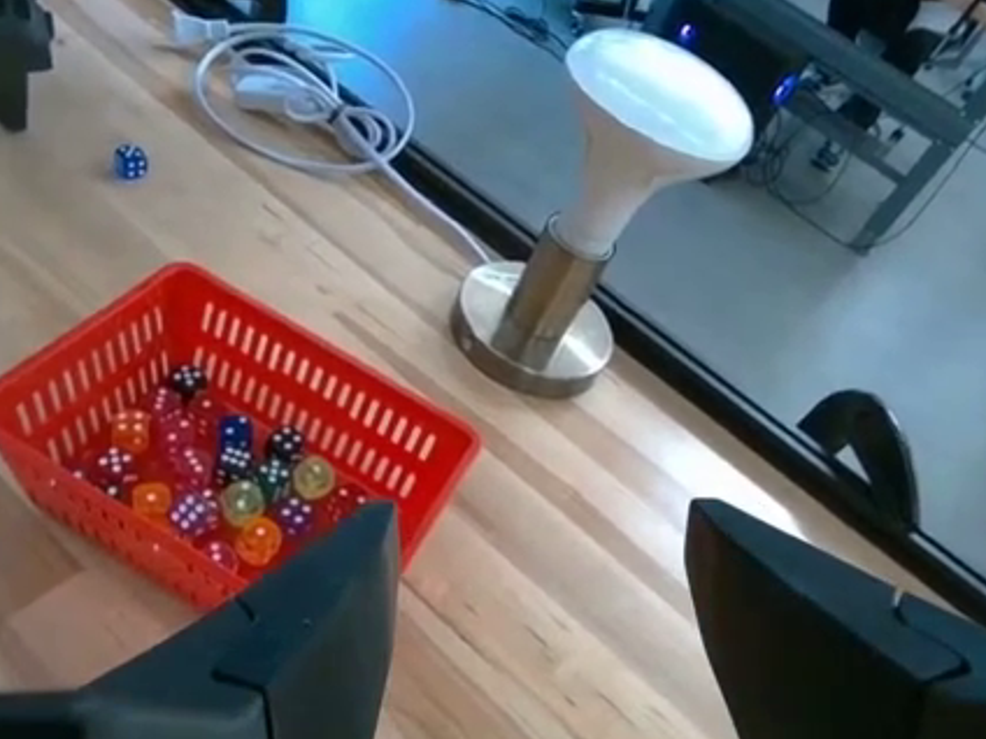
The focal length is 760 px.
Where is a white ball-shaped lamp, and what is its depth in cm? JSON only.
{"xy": [666, 117], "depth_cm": 33.3}
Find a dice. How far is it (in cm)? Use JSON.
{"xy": [129, 161], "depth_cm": 42.5}
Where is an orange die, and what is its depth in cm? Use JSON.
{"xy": [133, 421], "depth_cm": 30.9}
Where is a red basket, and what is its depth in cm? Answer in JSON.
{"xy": [398, 445], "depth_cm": 32.7}
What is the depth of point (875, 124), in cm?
300.7
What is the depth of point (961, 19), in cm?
262.8
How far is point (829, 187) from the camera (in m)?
3.020
